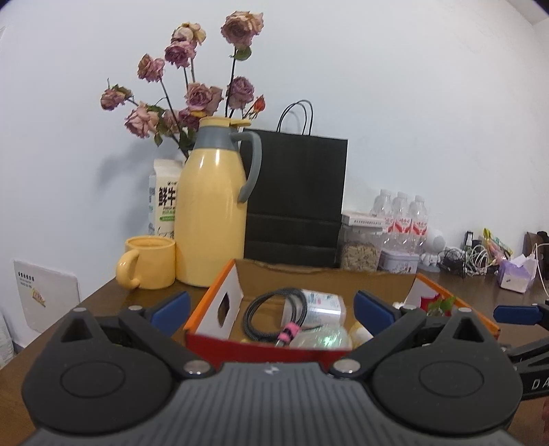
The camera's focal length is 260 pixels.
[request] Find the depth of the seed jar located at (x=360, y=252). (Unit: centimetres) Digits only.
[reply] 60.1
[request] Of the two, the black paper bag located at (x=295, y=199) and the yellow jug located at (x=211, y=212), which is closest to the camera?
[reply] yellow jug
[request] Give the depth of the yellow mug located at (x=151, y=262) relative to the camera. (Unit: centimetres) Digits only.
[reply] 40.0
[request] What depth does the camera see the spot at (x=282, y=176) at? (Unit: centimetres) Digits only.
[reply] 58.8
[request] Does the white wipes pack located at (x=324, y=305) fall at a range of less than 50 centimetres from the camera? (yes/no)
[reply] yes
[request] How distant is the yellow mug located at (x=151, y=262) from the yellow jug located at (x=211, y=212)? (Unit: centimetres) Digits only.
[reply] 13.7
